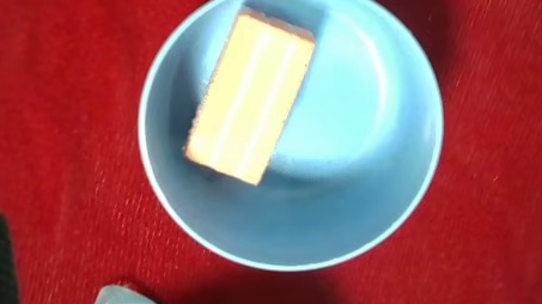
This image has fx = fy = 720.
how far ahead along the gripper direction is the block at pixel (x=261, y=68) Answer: 16.7 cm from the fingertips.
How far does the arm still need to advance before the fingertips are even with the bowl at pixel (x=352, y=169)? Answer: That'd be 18.5 cm.
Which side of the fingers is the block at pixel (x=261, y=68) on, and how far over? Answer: Best guess: 1.1 cm to the left.
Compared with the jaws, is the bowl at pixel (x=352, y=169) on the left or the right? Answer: Confirmed: right.
